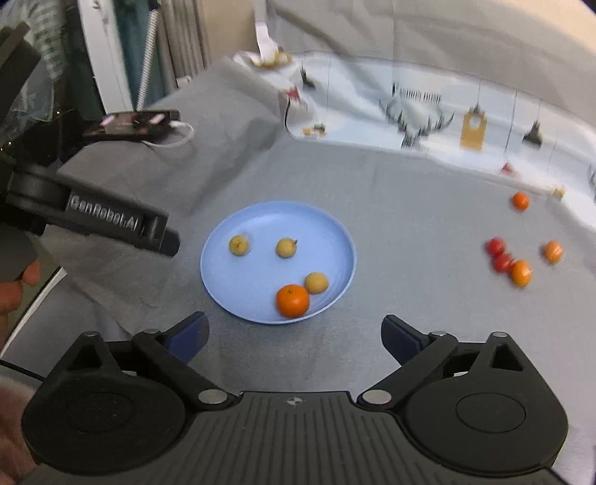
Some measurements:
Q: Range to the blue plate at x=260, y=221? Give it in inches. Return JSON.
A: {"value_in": 16.3}
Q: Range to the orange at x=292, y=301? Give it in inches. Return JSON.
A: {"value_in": 11.9}
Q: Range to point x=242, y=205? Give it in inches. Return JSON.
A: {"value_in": 17.8}
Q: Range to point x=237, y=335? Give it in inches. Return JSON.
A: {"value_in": 12.2}
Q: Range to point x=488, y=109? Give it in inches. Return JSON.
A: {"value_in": 19.0}
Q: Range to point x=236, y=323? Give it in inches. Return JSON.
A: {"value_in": 12.5}
